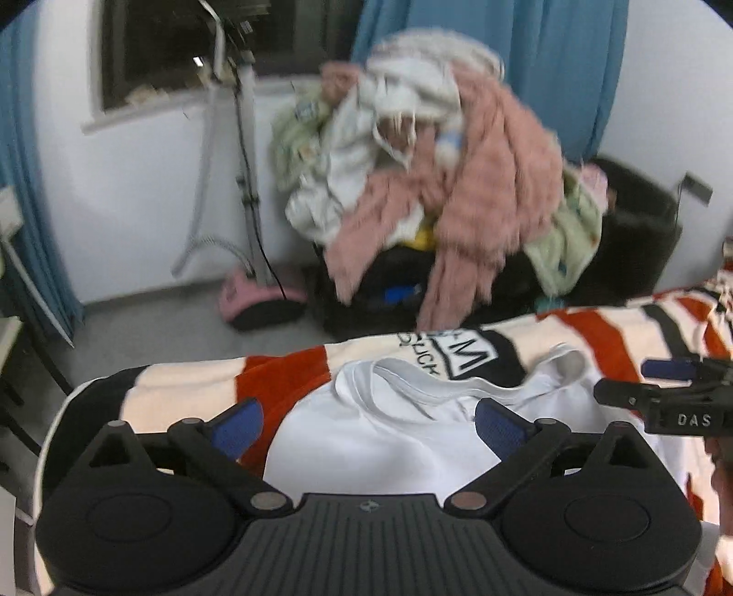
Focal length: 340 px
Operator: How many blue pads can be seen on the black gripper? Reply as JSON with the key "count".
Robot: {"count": 2}
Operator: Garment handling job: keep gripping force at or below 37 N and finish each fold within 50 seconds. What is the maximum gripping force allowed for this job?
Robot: 37 N
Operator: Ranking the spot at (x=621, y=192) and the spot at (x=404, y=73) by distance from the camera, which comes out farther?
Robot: the spot at (x=621, y=192)
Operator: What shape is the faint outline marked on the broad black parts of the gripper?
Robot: The faint outline is round, like a circle.
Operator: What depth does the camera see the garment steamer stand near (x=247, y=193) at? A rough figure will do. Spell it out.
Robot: thirty-four inches
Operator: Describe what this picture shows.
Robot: A black gripper is held over a white garment lying on a striped blanket, with a heap of pink, white and green fabrics piled on black furniture in front of blue curtains.
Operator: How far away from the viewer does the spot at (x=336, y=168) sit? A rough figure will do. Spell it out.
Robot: thirty inches
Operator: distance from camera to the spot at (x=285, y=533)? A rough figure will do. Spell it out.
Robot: two inches
